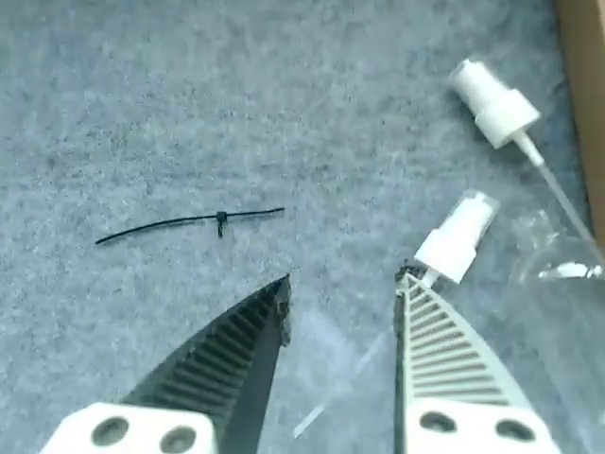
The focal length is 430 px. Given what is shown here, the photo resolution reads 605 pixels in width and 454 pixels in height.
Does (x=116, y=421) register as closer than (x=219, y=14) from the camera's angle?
Yes

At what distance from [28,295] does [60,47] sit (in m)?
0.15

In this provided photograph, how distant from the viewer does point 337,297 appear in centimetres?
21.1

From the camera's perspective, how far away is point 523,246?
19.6cm

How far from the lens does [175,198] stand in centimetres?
23.3

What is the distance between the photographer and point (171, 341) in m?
0.23

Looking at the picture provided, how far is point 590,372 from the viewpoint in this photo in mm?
188

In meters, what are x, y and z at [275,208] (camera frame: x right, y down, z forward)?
(-0.014, -0.010, 0.221)

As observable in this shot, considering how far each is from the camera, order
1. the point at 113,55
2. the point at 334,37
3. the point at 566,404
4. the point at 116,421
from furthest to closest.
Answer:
the point at 113,55 → the point at 334,37 → the point at 566,404 → the point at 116,421

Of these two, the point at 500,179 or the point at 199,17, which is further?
the point at 199,17

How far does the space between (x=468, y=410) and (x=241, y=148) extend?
0.18 metres

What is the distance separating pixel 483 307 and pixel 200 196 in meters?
0.15

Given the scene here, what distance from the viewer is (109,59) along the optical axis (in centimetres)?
24.9

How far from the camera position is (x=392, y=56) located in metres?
0.22

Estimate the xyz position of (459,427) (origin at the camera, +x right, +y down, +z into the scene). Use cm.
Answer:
(2.7, 3.4, 7.2)

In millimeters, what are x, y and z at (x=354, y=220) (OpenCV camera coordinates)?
(26, -3, 212)

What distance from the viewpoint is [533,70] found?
7.93 inches

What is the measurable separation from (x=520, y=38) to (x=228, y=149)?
15.4cm

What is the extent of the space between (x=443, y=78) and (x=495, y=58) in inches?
1.00

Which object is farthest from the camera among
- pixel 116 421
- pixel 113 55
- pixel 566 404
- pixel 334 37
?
pixel 113 55

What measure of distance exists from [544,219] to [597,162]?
3.2 centimetres

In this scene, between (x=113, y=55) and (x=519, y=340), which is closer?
(x=519, y=340)

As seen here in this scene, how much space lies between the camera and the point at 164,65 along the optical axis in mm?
242
